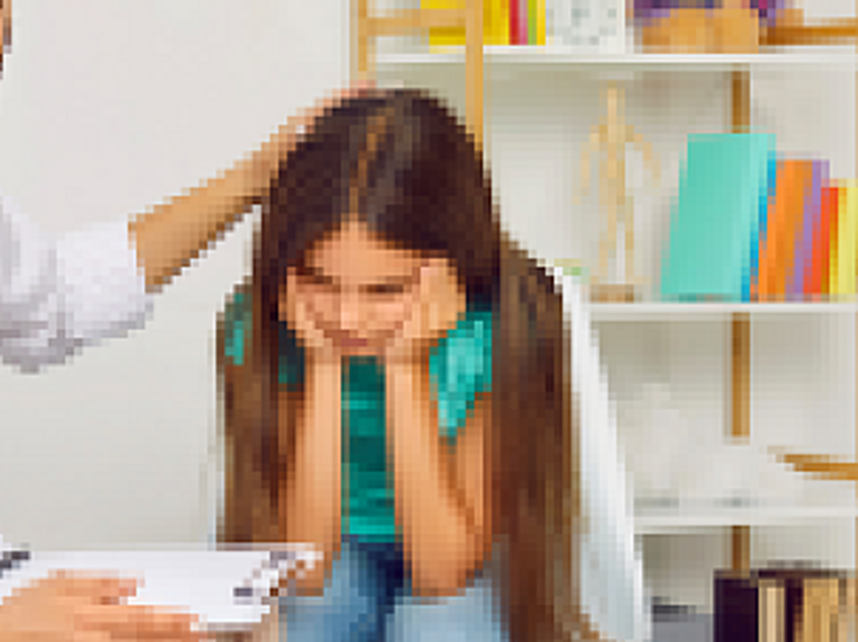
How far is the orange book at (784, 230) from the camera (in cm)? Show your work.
Edge pixels: (788, 158), (775, 301)
True span ≈ 22.6 cm
Span in the image = √((788 - 775)² + (301 - 158)²) = 144 px
Focal length ≈ 1820 px
Depth = focal length · true span / span in the image = 1820 · 22.6 / 144 = 285.6 cm
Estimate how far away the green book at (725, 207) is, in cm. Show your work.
Edge pixels: (731, 133), (703, 300)
True span ≈ 26.6 cm
Span in the image = √((731 - 703)² + (300 - 133)²) = 169 px
Depth = focal length · true span / span in the image = 1820 · 26.6 / 169 = 286.5 cm
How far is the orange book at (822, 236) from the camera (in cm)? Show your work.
Edge pixels: (826, 178), (814, 300)
True span ≈ 19.6 cm
Span in the image = √((826 - 814)² + (300 - 178)²) = 123 px
Depth = focal length · true span / span in the image = 1820 · 19.6 / 123 = 290.0 cm
